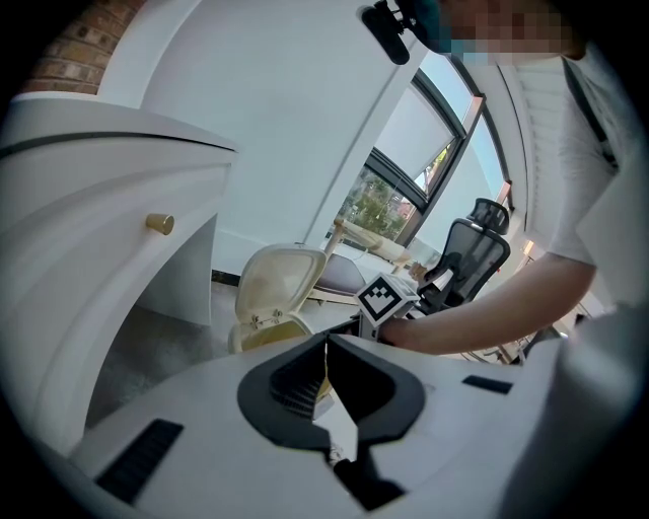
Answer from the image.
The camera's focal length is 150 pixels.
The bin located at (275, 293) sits 32.4 centimetres from the camera.
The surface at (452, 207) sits 146.8 centimetres from the camera.
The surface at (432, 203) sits 129.0 centimetres from the camera.
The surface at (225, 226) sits 68.4 centimetres from the camera.
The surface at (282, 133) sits 54.5 centimetres from the camera.
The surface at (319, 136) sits 59.2 centimetres from the camera.
